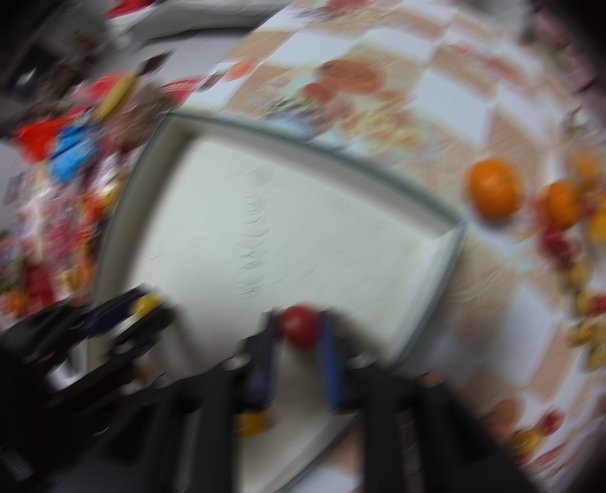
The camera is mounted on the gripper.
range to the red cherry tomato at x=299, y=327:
109 millimetres
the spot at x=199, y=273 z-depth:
146 millimetres
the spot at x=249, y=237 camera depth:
140 millimetres
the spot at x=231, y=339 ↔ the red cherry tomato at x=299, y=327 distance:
55 millimetres
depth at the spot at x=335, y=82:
140 millimetres
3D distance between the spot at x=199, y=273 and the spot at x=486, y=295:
189 millimetres
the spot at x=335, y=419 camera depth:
117 millimetres
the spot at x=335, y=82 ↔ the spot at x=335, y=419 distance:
236 millimetres
